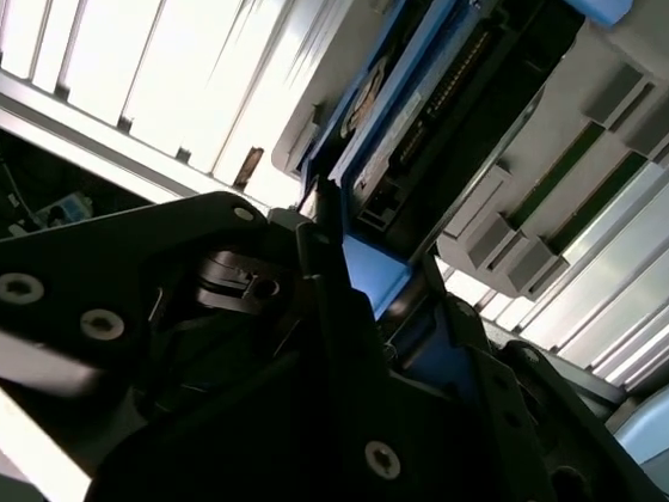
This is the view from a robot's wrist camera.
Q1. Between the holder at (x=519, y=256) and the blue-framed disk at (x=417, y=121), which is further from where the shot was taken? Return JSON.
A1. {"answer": "holder"}

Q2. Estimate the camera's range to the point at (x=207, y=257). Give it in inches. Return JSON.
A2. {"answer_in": 4.0}

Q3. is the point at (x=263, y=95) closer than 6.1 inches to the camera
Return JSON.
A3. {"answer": false}

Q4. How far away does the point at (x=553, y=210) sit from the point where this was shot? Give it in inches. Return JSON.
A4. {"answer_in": 12.3}

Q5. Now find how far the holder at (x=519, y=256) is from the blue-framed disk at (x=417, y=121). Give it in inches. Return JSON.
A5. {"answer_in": 8.8}

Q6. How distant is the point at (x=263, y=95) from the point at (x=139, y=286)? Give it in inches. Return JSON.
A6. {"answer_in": 9.1}

